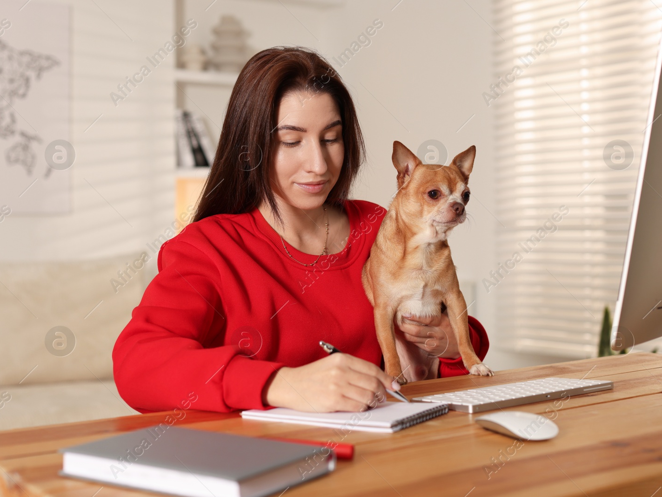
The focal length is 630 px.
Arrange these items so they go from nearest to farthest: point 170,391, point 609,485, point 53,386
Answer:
point 609,485 < point 170,391 < point 53,386

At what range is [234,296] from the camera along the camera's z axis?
1400 mm

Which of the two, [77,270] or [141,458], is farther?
[77,270]

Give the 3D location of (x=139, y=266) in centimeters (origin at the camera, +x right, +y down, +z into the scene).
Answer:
(-103, 10, 343)

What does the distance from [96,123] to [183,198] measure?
676 mm

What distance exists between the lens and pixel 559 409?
1.02m

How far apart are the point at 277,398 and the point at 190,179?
317cm

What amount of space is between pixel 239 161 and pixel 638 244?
0.94 metres

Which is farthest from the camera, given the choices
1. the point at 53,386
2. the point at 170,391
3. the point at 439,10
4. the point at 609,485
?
the point at 439,10

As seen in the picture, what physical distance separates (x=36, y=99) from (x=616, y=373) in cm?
329

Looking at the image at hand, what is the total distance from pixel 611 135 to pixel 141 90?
2.58 m

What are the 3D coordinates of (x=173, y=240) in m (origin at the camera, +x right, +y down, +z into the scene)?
(-0.36, -0.02, 1.44)

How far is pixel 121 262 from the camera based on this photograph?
3.42 metres

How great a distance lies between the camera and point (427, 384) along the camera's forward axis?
4.12 ft

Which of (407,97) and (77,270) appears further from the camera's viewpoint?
(407,97)

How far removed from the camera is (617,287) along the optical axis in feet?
9.45

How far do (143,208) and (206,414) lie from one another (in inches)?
117

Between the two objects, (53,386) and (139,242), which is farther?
(139,242)

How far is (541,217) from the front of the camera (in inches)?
125

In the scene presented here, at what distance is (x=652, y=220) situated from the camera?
3.05 ft

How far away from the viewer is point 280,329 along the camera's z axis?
1.46 m

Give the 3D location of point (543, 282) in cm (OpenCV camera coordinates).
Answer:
(107, 17, 319)

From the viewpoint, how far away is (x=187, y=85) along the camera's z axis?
4.02 meters
